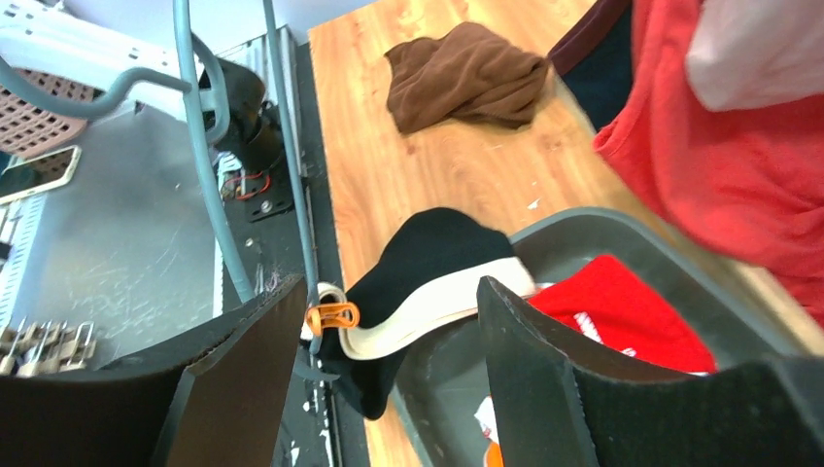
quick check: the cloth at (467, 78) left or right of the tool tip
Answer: right
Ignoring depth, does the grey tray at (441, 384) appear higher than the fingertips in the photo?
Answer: no
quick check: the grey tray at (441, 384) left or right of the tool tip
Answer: right
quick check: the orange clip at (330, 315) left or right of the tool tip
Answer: left
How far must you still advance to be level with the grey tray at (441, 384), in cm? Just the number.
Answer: 6
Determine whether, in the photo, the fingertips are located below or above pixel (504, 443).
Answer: above
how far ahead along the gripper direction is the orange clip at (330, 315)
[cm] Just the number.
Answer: 6
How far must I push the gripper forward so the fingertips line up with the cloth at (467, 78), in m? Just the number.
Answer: 0.38
